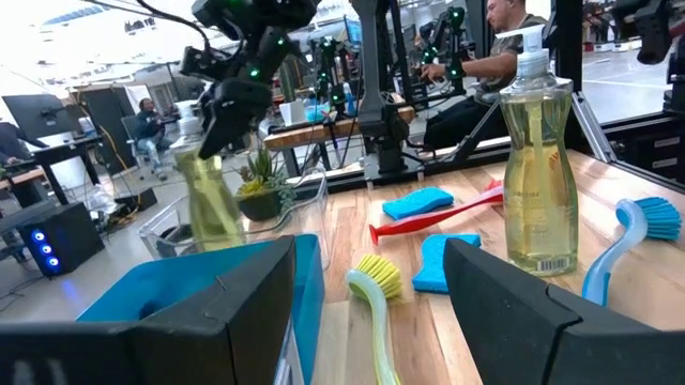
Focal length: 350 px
<question>Say how far the tool tip is from the red-bristled pink brush.</question>
<answer>0.433 m</answer>
